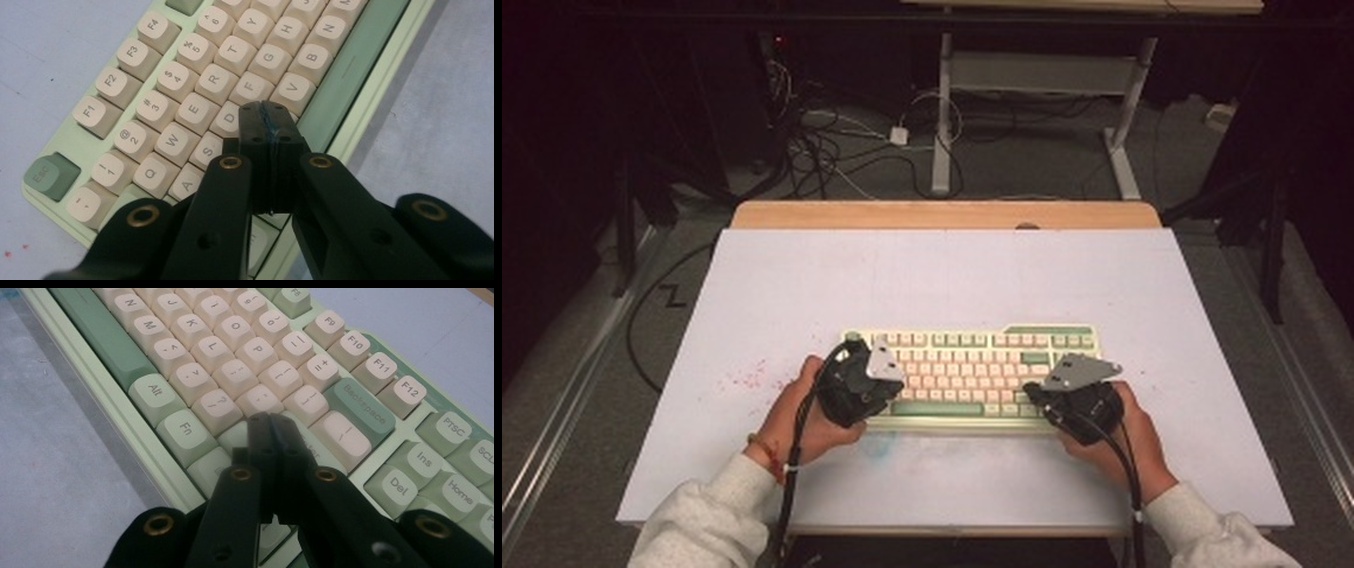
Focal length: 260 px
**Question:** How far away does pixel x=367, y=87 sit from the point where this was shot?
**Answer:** The distance from the camera to pixel x=367, y=87 is 0.128 m.

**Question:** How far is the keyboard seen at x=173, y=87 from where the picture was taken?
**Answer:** From the lens, the keyboard seen at x=173, y=87 is about 0.131 m away.

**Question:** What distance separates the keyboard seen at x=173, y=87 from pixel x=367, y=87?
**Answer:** The keyboard seen at x=173, y=87 and pixel x=367, y=87 sit about 0.097 m from each other.

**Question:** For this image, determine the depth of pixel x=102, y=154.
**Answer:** Measured from the camera, pixel x=102, y=154 is 0.125 m away.

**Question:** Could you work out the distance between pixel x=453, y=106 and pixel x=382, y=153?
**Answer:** The estimated distance from pixel x=382, y=153 to pixel x=453, y=106 is 0.046 m.

